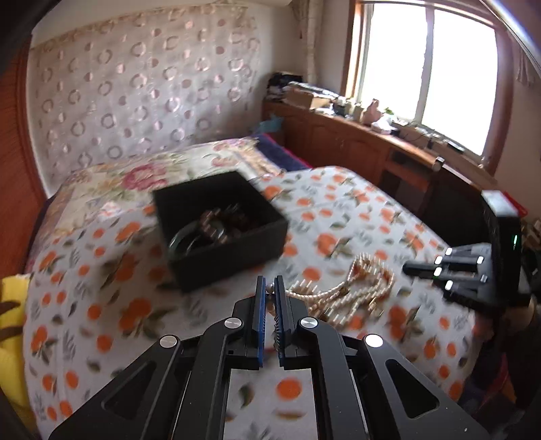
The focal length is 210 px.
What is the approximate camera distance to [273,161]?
45.10 inches

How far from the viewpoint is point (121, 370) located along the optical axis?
0.395 ft

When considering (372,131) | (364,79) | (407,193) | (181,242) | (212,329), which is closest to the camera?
(212,329)

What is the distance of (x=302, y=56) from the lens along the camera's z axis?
5.191 feet

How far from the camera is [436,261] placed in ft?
0.638

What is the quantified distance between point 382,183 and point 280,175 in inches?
45.60

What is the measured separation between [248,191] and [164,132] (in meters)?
1.894

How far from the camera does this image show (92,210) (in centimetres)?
66.6

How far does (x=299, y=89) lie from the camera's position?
1.500 metres

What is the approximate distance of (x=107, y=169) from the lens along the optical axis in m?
0.951

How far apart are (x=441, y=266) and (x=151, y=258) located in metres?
0.350

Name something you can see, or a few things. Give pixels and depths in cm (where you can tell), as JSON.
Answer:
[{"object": "pearl necklace", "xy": [342, 293]}, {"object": "black box", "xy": [220, 220], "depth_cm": 25.0}]

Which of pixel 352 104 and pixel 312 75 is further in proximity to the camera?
pixel 312 75

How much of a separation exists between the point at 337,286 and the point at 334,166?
147.4 cm

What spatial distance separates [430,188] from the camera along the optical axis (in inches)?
22.66

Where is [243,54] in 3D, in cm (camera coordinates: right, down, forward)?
(-25.8, -171.9, 149.3)

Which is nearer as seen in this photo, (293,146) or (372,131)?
(372,131)

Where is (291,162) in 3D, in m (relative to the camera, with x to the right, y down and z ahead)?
(0.118, -0.383, 1.129)
